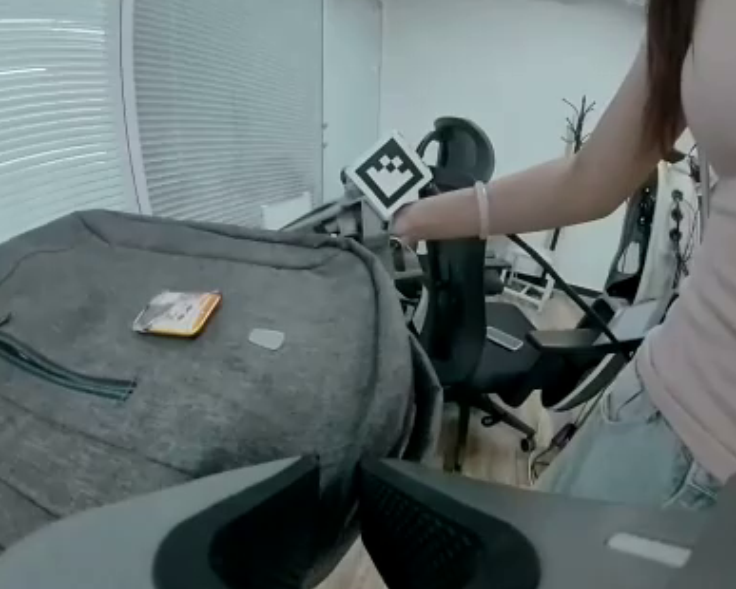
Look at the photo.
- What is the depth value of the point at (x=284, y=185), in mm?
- 1273 millimetres
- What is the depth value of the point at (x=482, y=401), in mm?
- 1072 millimetres
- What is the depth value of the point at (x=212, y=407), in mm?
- 121 millimetres
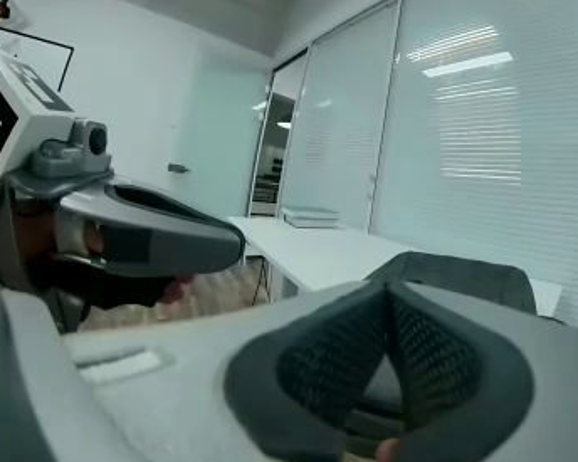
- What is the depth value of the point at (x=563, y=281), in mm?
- 503 millimetres
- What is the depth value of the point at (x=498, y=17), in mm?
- 546 millimetres
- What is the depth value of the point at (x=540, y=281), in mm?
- 547 millimetres
